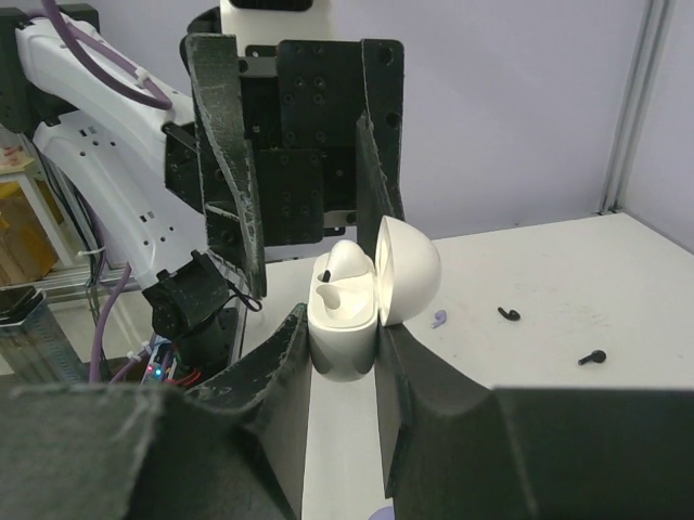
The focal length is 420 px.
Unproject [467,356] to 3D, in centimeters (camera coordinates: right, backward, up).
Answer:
(14.7, -51.8, -11.6)

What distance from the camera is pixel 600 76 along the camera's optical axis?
2.395 feet

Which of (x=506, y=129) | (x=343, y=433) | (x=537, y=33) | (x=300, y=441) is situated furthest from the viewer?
(x=506, y=129)

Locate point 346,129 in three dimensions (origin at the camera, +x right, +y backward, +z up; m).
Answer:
(-0.001, -0.207, 0.066)

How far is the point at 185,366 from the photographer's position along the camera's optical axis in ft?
1.743

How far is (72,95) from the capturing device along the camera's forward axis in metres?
0.367

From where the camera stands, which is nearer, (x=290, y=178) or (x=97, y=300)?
(x=290, y=178)

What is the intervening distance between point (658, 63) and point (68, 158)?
877mm

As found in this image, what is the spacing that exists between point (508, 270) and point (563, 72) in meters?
0.365

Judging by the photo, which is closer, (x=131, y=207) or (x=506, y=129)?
(x=131, y=207)

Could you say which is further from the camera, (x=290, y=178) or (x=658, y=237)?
(x=658, y=237)

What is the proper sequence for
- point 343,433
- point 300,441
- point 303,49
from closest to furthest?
point 300,441 < point 303,49 < point 343,433

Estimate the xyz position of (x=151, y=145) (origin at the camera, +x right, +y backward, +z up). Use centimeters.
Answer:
(-16.0, -33.9, 9.5)

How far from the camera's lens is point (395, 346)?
0.103m

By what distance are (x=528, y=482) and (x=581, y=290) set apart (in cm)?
65.6

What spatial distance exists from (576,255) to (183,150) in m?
0.621

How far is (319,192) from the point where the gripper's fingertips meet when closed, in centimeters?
8.5

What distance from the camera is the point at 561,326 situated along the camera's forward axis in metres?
0.546

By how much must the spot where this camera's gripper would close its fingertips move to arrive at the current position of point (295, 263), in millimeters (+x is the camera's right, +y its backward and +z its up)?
(-92, -598, 16)

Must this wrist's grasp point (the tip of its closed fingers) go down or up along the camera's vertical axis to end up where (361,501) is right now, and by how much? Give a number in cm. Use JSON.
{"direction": "down", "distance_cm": 20.0}

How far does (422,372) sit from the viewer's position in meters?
0.087

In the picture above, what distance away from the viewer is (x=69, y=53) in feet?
1.155

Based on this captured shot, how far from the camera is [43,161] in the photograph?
671mm

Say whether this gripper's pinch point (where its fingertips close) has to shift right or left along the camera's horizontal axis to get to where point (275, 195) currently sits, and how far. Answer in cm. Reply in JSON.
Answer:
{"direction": "left", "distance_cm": 3.5}

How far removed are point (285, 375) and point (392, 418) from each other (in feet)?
0.085

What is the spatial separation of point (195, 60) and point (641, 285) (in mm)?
657

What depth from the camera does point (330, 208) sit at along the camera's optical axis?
0.226m
